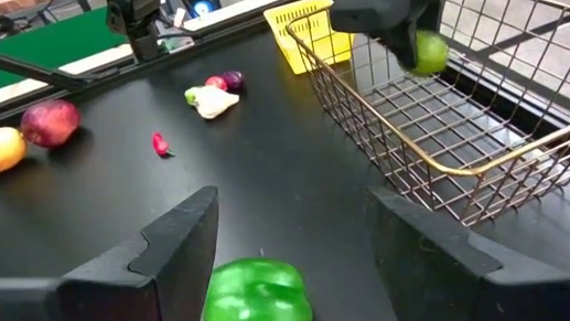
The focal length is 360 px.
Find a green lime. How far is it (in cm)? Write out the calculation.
Location: (433, 49)
Edges: (429, 74), (433, 32)
Apparent size = √((433 - 429)² + (74 - 32)²) = 42 px
Real size ≈ 4.5 cm
Distance = focal length · real size / apparent size = 360 · 4.5 / 42 = 38.6 cm
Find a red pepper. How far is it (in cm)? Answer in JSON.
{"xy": [161, 147], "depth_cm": 48.2}
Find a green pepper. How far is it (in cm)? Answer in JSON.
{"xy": [257, 306], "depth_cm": 23.4}
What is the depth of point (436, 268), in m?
0.07
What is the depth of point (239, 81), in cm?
55.0
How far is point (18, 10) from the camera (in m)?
1.49
